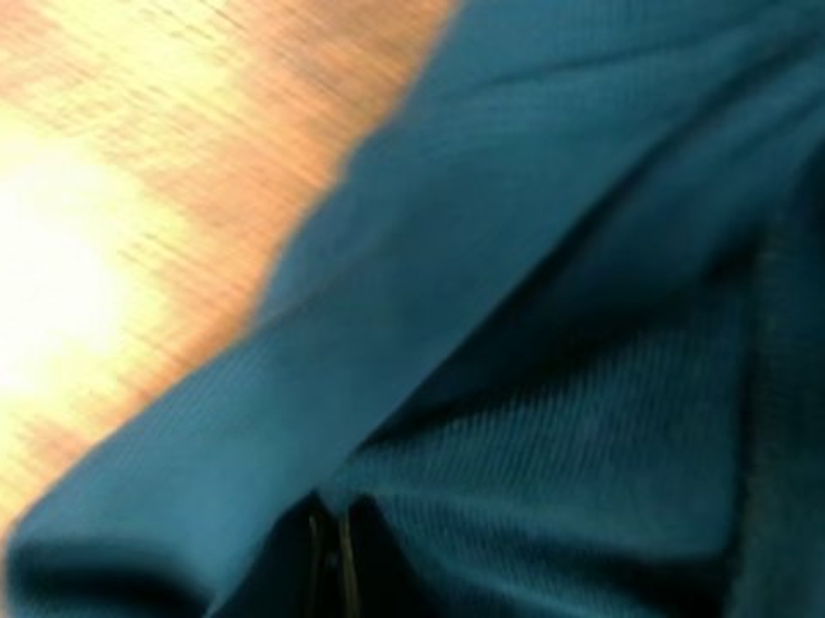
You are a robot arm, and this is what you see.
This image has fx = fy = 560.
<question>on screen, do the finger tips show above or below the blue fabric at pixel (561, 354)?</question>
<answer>below</answer>
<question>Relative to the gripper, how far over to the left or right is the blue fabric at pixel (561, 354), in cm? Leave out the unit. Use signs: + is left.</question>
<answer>-4.0</answer>
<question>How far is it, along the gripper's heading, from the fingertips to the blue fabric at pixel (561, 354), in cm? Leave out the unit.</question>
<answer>1.5</answer>
